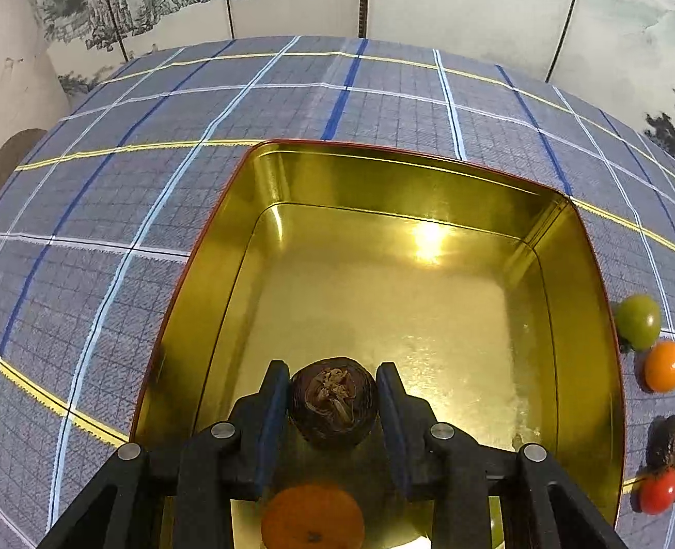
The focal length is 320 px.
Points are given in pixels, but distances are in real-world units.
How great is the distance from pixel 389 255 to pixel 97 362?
0.174 m

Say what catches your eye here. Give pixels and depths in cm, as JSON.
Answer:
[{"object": "orange", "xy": [313, 528], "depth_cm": 7.9}, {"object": "gold tin", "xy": [583, 300], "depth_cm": 12.0}, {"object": "wrinkled brown fruit", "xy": [332, 401], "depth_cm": 10.5}]

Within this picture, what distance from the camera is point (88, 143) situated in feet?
0.815

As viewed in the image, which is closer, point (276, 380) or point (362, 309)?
point (276, 380)

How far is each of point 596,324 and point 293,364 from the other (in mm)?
143

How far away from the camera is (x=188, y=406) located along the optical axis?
0.372 ft

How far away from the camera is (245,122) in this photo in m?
0.242

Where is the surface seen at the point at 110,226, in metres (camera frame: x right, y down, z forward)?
(-0.162, -0.036, 0.183)

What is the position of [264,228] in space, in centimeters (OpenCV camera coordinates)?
(-4.1, -2.6, 17.2)

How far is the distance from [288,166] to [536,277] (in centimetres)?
15.6

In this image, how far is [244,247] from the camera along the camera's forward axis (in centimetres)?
15.8

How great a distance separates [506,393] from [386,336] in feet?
0.225

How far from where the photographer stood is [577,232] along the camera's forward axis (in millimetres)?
129

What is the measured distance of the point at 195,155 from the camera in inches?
8.64

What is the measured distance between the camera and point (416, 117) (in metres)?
0.251

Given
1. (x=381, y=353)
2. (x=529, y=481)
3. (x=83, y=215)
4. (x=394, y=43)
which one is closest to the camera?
(x=529, y=481)

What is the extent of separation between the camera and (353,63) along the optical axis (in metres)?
0.317

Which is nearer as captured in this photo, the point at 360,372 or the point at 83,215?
the point at 360,372
